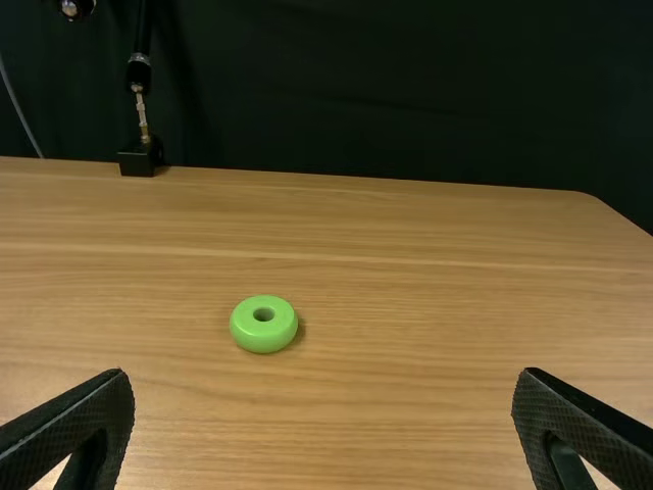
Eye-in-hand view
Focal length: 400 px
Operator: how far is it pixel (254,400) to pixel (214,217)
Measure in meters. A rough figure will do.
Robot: about 0.27 m
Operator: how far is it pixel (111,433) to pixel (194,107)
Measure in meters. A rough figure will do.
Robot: about 0.66 m
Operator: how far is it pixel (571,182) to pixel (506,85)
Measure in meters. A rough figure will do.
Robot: about 0.22 m
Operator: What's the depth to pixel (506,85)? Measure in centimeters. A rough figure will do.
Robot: about 62 cm
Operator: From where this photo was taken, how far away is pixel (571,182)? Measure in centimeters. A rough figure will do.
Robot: about 69 cm
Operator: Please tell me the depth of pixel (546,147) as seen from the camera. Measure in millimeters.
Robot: about 665 mm
